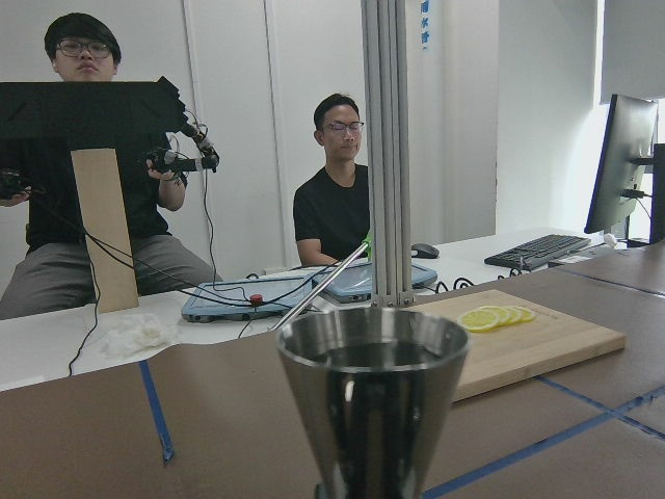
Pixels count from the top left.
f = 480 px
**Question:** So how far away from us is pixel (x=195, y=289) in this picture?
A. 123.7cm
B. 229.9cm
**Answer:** A.

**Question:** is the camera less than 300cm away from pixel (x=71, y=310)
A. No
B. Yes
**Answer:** B.

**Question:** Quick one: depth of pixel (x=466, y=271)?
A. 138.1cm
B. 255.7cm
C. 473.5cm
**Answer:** A.

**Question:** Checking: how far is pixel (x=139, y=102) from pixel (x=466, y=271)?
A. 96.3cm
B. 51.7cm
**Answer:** A.

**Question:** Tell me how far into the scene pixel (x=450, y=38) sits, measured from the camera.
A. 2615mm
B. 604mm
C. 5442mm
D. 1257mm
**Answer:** A.

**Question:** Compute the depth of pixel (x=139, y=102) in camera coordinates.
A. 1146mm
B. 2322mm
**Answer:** A.

